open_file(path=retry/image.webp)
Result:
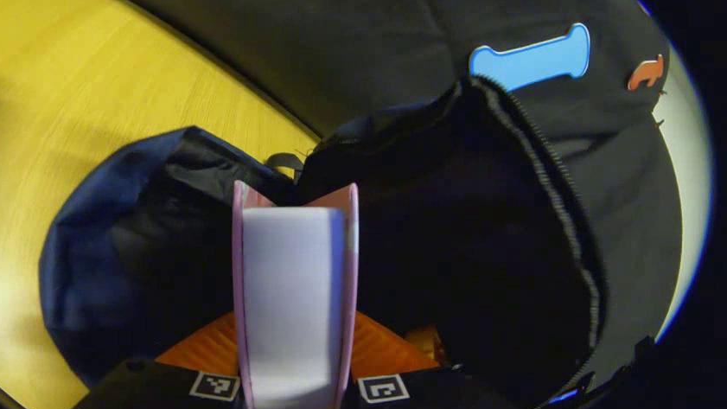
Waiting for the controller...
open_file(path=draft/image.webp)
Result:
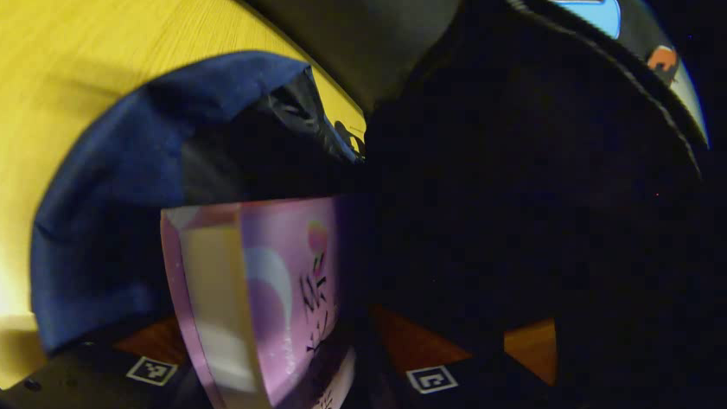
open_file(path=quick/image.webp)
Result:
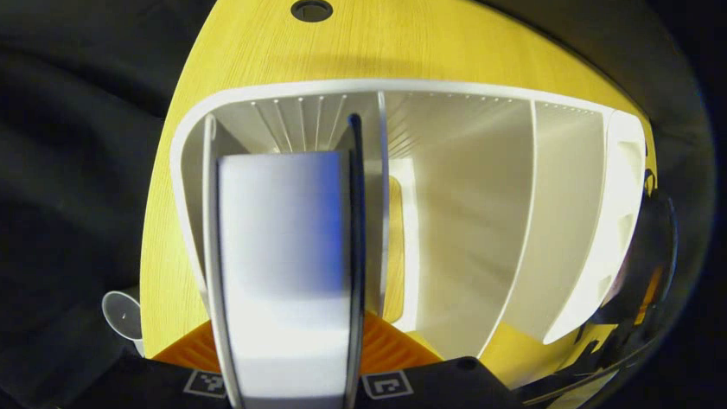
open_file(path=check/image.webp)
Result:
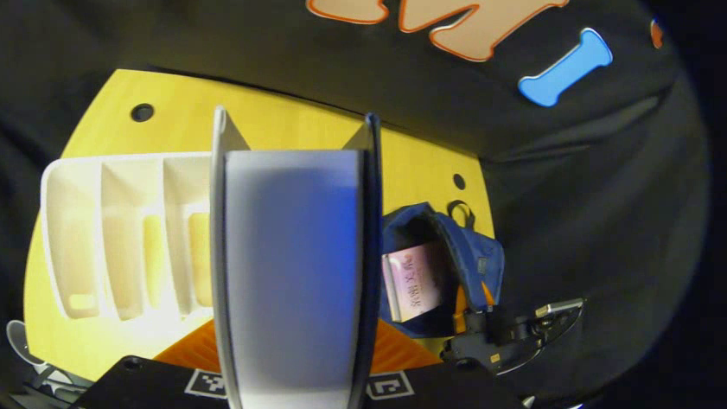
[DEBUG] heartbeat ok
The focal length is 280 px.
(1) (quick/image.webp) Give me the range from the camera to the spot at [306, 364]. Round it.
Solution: The camera is separated from the spot at [306, 364] by 0.07m.
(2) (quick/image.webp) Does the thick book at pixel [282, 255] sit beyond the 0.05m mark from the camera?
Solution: yep
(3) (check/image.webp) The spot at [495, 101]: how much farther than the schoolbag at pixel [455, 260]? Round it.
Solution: The extra depth of the spot at [495, 101] over the schoolbag at pixel [455, 260] is 0.08m.
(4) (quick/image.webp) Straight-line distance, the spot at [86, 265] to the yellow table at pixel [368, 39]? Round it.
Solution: The actual distance between the spot at [86, 265] and the yellow table at pixel [368, 39] is close to 0.85m.
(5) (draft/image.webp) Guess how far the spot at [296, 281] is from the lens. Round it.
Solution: Relative to the camera, the spot at [296, 281] sits at a depth of 0.06m.
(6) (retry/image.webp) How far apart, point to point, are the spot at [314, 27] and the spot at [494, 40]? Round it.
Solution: A straight line from the spot at [314, 27] to the spot at [494, 40] would be 0.25m long.
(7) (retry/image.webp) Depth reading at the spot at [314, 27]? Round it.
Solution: From the lens, the spot at [314, 27] is about 0.27m away.
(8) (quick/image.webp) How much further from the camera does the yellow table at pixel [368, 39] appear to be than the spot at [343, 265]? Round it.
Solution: The front-to-back separation from the spot at [343, 265] back to the yellow table at pixel [368, 39] is 0.21m.
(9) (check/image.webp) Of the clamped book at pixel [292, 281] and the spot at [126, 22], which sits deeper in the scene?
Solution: When the clamped book at pixel [292, 281] and the spot at [126, 22] are compared by camera distance, the farther is the spot at [126, 22].
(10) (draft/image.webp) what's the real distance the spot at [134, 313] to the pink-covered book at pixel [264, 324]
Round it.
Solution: The actual distance between the spot at [134, 313] and the pink-covered book at pixel [264, 324] is close to 0.07m.
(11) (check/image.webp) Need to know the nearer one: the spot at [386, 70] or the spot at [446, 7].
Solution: Comparing the spot at [386, 70] with the spot at [446, 7], the nearer to the camera is the spot at [446, 7].
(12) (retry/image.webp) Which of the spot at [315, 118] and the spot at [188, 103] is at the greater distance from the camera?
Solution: From the camera's viewpoint, the farther of the spot at [315, 118] and the spot at [188, 103] is the spot at [315, 118].
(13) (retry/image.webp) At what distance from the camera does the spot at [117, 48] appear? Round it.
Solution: The estimated depth of the spot at [117, 48] from the camera is 0.16m.
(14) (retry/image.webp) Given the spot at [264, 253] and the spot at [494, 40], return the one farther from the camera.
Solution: Of the two, the spot at [264, 253] and the spot at [494, 40], the farther is the spot at [494, 40].
